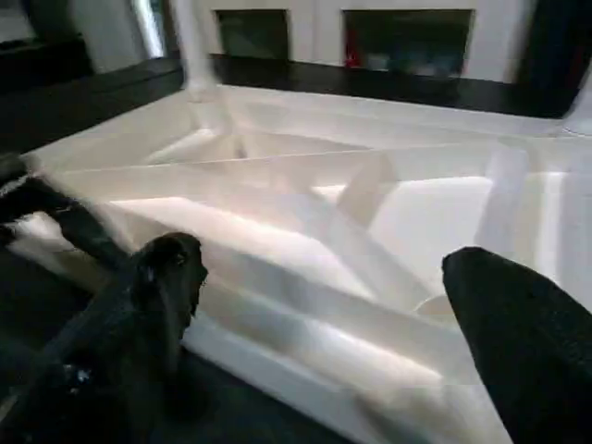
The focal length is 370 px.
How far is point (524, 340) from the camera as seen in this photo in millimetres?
66

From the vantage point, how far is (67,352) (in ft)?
0.191

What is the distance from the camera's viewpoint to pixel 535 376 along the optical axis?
64 mm

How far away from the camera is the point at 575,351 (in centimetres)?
5.9

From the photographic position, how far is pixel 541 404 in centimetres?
6.3

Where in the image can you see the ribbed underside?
(351,203)
